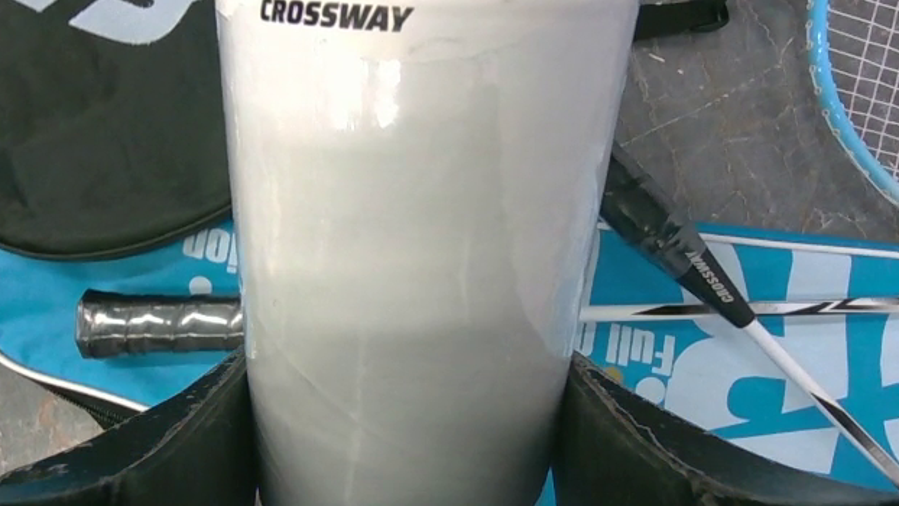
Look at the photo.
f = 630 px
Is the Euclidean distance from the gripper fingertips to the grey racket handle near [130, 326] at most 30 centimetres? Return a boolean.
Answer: True
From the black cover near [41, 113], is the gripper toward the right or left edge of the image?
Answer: right
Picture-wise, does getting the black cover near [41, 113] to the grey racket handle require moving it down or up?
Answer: down
